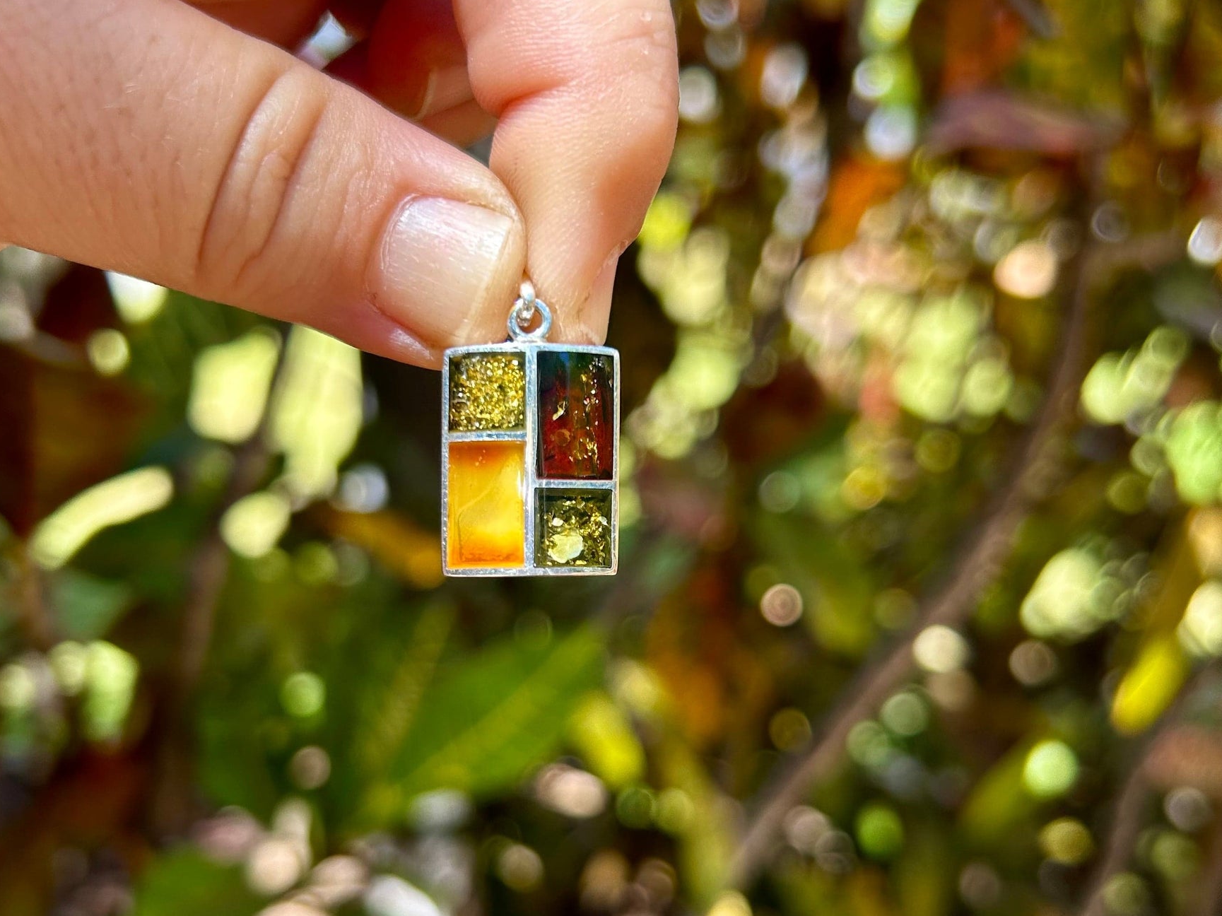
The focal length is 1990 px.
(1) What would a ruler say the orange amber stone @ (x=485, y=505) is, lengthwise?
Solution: 0.010 m.
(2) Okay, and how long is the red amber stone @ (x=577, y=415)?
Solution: 0.010 m.
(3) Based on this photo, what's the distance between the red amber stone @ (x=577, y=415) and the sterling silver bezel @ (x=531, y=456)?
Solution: 0.005 m.
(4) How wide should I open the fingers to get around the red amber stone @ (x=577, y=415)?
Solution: 0.006 m.
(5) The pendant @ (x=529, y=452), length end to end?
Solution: 0.023 m.
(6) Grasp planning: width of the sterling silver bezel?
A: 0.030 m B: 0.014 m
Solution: B
